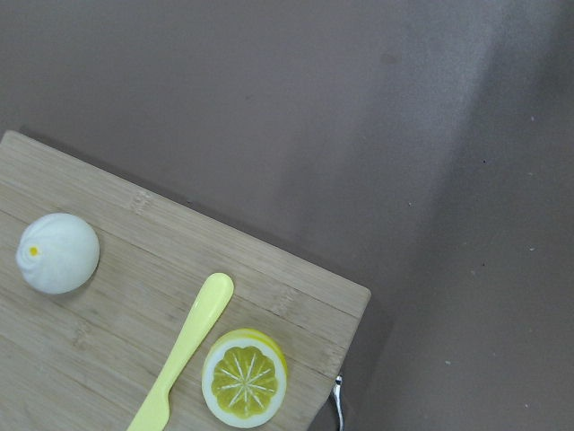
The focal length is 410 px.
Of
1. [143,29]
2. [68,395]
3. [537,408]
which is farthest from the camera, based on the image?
[143,29]

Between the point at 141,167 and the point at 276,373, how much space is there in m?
0.196

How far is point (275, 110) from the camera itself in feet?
1.077

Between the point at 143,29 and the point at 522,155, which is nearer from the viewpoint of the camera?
the point at 522,155

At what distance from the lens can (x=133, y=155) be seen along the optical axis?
1.135 ft

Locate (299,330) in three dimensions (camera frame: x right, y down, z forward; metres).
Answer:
(0.008, 0.082, 0.290)

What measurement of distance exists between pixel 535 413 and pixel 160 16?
1.367ft

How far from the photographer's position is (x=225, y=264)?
304mm

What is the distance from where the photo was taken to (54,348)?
318 mm

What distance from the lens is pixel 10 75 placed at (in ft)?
1.237

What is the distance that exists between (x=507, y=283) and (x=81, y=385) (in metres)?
0.318

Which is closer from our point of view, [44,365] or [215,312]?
[215,312]

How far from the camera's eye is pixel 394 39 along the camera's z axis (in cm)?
31.8

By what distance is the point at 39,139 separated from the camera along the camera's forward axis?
1.194 ft

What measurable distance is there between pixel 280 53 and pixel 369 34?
71mm

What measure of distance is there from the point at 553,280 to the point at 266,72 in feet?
0.849

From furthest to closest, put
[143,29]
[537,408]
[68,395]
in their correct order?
[143,29] → [68,395] → [537,408]

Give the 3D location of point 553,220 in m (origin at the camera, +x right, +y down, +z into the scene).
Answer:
(0.183, 0.004, 0.285)

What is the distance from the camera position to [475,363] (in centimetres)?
28.4

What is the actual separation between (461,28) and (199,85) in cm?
20.8

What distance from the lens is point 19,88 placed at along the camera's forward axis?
0.374m

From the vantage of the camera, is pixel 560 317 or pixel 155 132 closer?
pixel 560 317

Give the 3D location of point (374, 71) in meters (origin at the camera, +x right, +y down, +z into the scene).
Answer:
(0.066, -0.109, 0.318)
